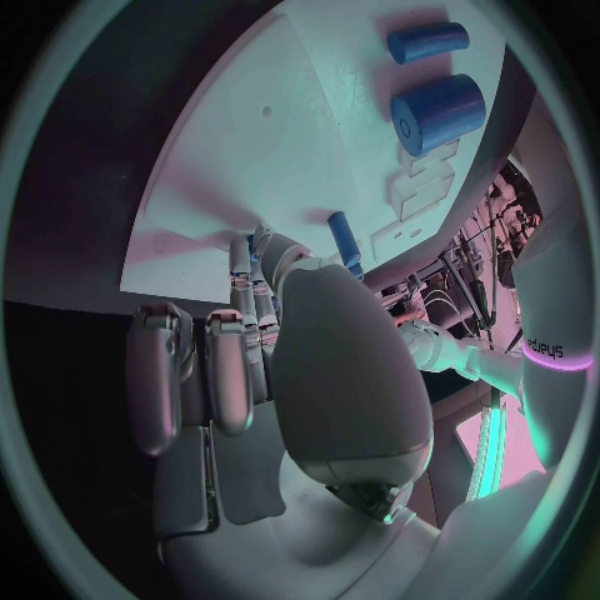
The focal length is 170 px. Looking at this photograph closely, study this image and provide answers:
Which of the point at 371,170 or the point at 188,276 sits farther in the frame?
the point at 188,276

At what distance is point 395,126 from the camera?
77 mm

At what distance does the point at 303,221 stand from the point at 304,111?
7.6 cm

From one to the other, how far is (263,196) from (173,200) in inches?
2.25

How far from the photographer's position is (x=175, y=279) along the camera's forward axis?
16.1cm

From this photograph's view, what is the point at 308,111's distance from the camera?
0.214 ft

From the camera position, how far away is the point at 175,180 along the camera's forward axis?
70 millimetres

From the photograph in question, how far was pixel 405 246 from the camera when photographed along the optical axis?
0.290 m

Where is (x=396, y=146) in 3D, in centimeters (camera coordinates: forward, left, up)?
(9.7, -8.0, 9.6)

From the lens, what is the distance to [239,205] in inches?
4.01

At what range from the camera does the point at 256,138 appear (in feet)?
0.228

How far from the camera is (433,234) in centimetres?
28.8

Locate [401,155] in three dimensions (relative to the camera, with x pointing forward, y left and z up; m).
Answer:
(0.105, -0.089, 0.096)

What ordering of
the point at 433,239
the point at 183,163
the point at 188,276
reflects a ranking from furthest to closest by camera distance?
1. the point at 433,239
2. the point at 188,276
3. the point at 183,163

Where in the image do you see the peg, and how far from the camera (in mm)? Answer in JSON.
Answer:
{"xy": [341, 236], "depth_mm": 130}

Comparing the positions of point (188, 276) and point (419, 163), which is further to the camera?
point (188, 276)

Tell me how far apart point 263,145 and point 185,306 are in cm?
22.0

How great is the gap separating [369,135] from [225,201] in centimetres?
10.3
